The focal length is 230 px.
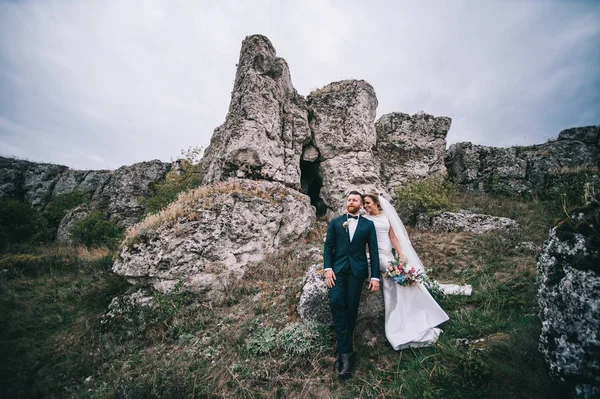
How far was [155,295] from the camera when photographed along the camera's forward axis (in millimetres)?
6438

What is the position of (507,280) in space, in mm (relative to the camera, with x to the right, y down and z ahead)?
(4752, 1855, 5156)

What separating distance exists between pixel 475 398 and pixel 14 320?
11.4 metres

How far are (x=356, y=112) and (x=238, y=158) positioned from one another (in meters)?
8.24

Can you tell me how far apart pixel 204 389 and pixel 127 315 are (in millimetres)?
3898

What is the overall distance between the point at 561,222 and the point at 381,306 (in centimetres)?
305

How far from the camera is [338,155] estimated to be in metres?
14.2

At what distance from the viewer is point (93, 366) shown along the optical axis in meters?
4.98

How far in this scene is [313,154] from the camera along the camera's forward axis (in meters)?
14.5

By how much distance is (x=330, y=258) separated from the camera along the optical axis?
4.20 m

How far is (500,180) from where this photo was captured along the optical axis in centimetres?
1397

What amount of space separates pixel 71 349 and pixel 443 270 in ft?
33.0

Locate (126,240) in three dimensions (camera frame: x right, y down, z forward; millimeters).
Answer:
(-5458, 1290, 7082)

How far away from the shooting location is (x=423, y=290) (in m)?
4.14

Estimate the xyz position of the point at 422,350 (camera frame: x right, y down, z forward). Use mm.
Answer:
(2047, 2523, 3762)

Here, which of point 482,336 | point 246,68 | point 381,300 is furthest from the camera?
point 246,68

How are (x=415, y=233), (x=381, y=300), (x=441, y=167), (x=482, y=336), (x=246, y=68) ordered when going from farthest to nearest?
(x=441, y=167) → (x=246, y=68) → (x=415, y=233) → (x=381, y=300) → (x=482, y=336)

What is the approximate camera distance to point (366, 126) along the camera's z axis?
47.9ft

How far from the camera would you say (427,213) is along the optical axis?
11.3 m

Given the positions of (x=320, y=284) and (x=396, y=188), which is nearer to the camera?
(x=320, y=284)

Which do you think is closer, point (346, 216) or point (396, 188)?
point (346, 216)

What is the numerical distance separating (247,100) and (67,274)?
38.4 feet

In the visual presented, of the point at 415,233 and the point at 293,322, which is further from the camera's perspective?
the point at 415,233
